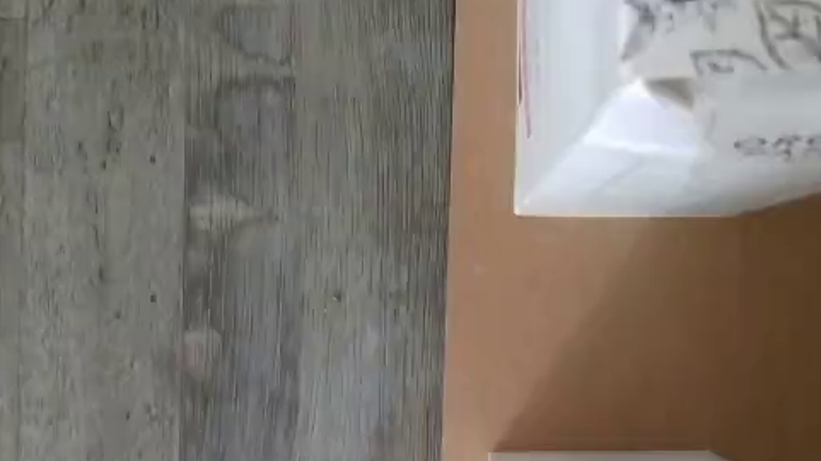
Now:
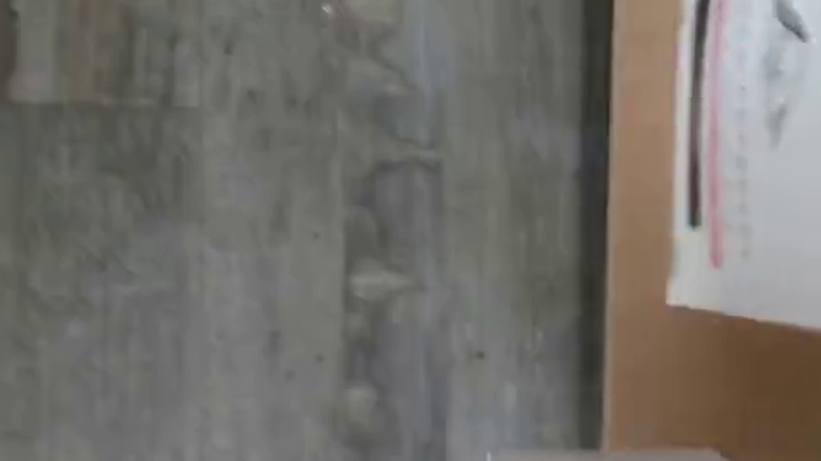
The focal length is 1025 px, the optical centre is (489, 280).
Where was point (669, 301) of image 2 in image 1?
[516, 210]
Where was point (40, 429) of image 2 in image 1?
out of view
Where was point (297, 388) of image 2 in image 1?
[128, 329]
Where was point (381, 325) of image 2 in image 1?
[225, 260]
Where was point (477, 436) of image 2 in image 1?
[332, 386]
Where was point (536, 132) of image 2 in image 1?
[402, 48]
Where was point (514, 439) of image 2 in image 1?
[375, 390]
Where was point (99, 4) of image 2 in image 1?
out of view
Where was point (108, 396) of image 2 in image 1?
out of view
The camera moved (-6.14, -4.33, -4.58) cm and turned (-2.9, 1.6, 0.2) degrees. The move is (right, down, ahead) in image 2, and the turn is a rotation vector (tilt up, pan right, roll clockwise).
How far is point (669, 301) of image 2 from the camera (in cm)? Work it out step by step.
Same point in image 1: (516, 210)
Lens distortion: small
Corrected for the turn = (516, 210) rotated by (2.9, -1.6, -0.2) degrees = (487, 158)
Shift in x = 487 - 669 = -182 px
Pixels from centre = 487 - 489 = -2 px
Depth = (focal length * move right - pixels from centre * move ahead) / shift = (1025 * (-6.14) - (-2) * (-4.58)) / (-182) = (-6293.5 - 9.16) / (-182) = -6302.66 / (-182) = 34.6 cm
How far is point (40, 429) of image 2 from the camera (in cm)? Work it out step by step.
Same point in image 1: out of view, so can't triangulate
Depth by eye ~ 39.7 cm
